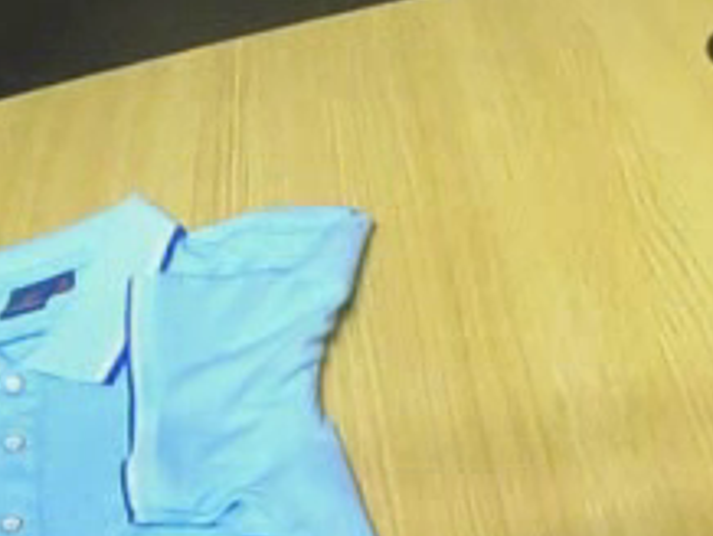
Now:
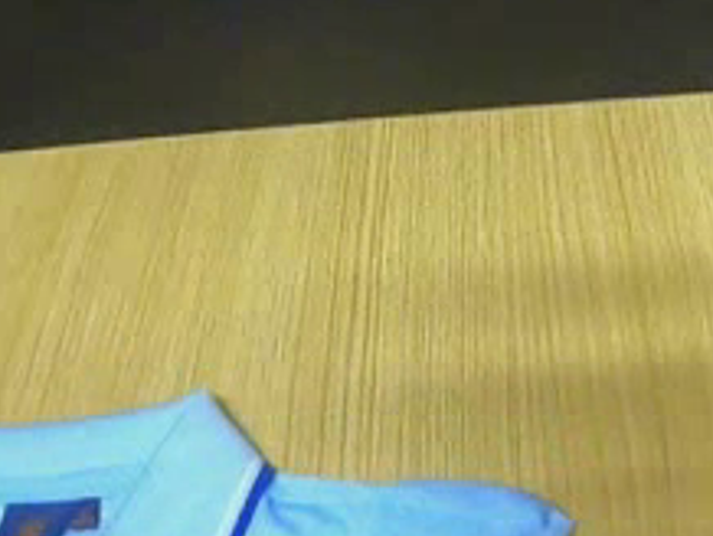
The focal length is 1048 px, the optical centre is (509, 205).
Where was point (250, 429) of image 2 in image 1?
[167, 209]
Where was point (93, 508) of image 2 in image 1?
[69, 277]
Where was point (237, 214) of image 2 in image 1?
[149, 109]
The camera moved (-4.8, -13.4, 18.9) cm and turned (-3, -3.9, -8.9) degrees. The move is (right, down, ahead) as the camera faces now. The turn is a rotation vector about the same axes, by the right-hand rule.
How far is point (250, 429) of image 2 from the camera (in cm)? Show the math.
In image 1: (167, 209)
Lens distortion: too large to triangulate
Depth ≈ 34.8 cm
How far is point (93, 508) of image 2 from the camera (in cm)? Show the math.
In image 1: (69, 277)
Lens distortion: too large to triangulate
Depth ≈ 32.1 cm
